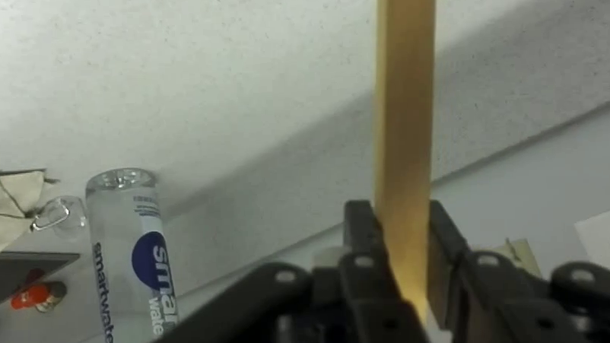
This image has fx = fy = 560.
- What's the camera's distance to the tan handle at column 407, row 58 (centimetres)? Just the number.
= 14.0
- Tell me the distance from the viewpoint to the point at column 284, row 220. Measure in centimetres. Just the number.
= 66.1
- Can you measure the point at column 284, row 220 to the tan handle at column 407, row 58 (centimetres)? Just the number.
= 53.1
